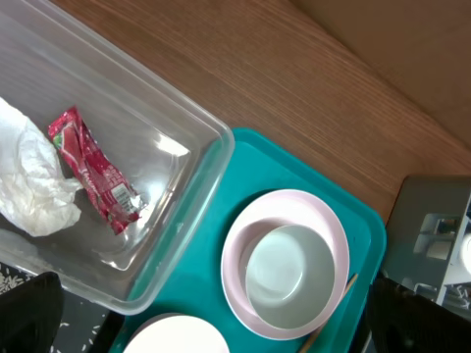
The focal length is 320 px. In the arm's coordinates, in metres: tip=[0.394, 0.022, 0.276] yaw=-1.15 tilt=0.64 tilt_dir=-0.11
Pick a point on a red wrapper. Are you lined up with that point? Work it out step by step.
Red wrapper: pixel (114, 197)
Going straight down, the gripper lands at: (128, 228)
Error right in the image ≈ -0.013 m
Error up in the image ≈ 0.031 m
Image right, in the arm's axes = (cos(yaw), sin(yaw)) = (cos(-1.15), sin(-1.15)) = (0.408, -0.913)
Image up, in the arm's axes = (-sin(yaw), cos(yaw)) = (0.913, 0.408)
Move = error right · image right + error up · image up = -0.013 · (0.408, -0.913) + 0.031 · (0.913, 0.408) = (0.023, 0.025) m
New position = tip + move = (0.394, 0.022) + (0.023, 0.025) = (0.417, 0.047) m
Distance to move = √(0.023² + 0.025²) = 0.034 m
Lined up (within 0.02 m)? 0.034 ≥ 0.02, so no
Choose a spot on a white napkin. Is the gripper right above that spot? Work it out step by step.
White napkin: pixel (5, 172)
Going straight down, the gripper lands at: (128, 228)
Error right in the image ≈ -0.111 m
Error up in the image ≈ 0.052 m
Image right, in the arm's axes = (cos(yaw), sin(yaw)) = (cos(-1.15), sin(-1.15)) = (0.408, -0.913)
Image up, in the arm's axes = (-sin(yaw), cos(yaw)) = (0.913, 0.408)
Move = error right · image right + error up · image up = -0.111 · (0.408, -0.913) + 0.052 · (0.913, 0.408) = (0.002, 0.123) m
New position = tip + move = (0.394, 0.022) + (0.002, 0.123) = (0.396, 0.145) m
Distance to move = √(0.002² + 0.123²) = 0.123 m
Lined up (within 0.02 m)? 0.123 ≥ 0.02, so no
